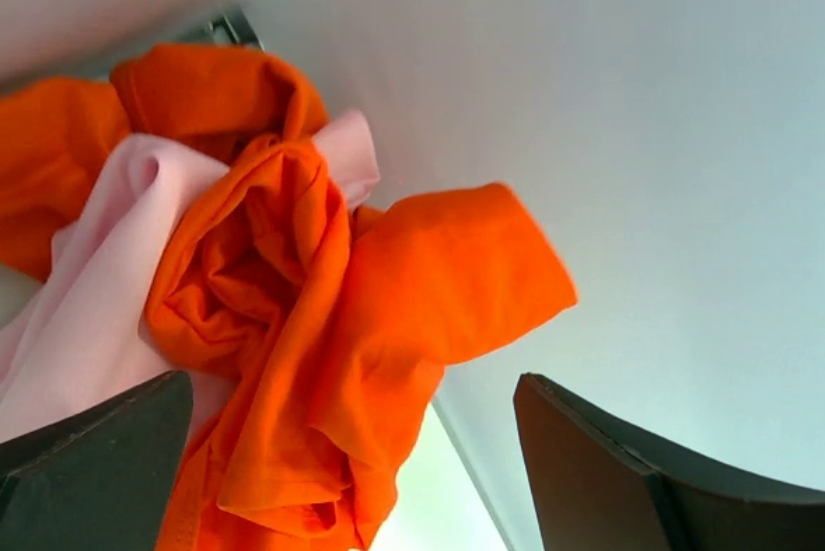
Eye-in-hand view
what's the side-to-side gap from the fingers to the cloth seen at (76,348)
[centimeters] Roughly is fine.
10 cm to the left.
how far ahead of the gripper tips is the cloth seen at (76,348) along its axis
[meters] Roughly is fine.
0.03 m.
